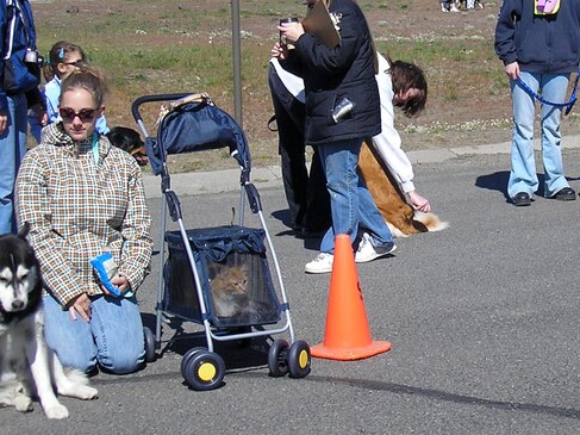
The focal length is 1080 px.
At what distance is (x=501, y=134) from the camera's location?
13823 millimetres

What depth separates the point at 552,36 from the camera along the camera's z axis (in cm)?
962

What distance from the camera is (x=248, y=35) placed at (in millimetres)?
25987

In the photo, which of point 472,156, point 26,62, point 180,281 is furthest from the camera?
point 472,156

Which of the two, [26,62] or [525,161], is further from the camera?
[525,161]

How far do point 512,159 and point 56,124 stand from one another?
5239 millimetres

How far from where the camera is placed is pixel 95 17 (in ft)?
113

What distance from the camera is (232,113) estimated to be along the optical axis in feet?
50.4

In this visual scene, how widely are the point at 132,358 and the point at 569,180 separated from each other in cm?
659

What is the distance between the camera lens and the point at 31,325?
5.08 meters

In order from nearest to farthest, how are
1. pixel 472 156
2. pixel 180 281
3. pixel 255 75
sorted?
pixel 180 281, pixel 472 156, pixel 255 75

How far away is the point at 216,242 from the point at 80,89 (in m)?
1.05

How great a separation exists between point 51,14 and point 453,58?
1927 cm

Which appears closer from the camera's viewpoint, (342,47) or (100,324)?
(100,324)

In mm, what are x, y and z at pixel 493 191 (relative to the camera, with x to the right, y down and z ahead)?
(2013, -257, 10573)

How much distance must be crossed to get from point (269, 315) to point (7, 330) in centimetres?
134

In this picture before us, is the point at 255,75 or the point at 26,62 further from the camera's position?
the point at 255,75

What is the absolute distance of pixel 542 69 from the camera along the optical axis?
9707mm

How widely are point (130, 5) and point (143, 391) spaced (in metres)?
38.9

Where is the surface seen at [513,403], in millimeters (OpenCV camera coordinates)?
(1070, 890, 5136)

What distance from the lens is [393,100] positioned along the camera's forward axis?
8224 millimetres

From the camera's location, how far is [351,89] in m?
7.01

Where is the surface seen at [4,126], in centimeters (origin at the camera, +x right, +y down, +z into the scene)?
(-181, -58, 702)
